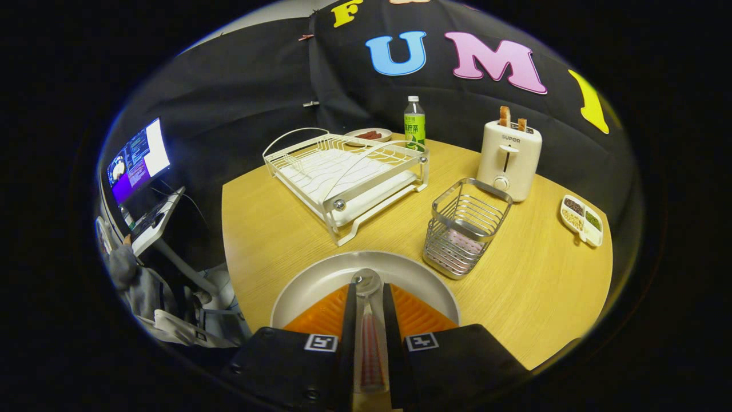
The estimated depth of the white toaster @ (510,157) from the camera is 10.2 in.
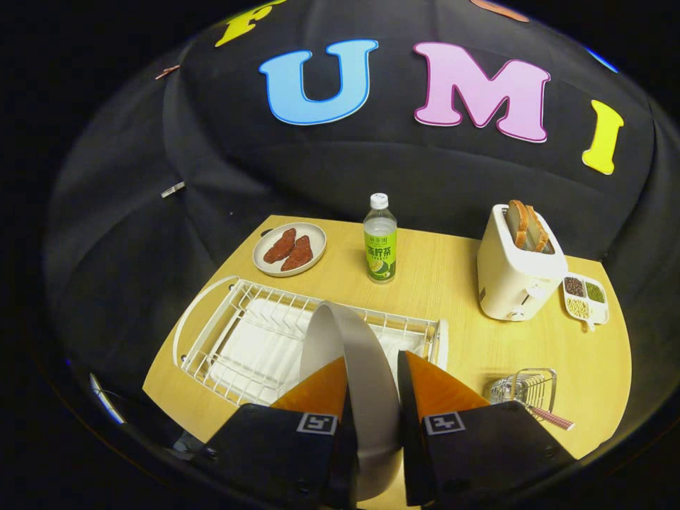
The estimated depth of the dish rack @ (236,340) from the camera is 15.9 in.
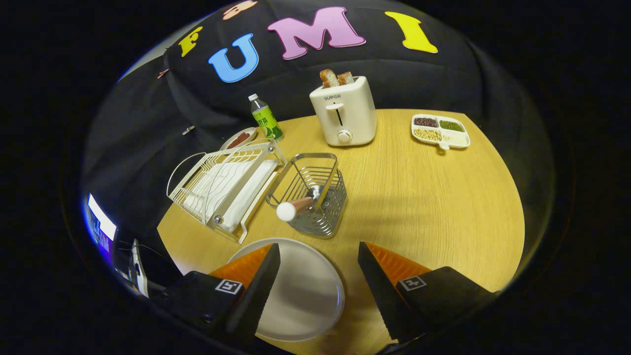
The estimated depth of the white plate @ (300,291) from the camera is 6.8 in.
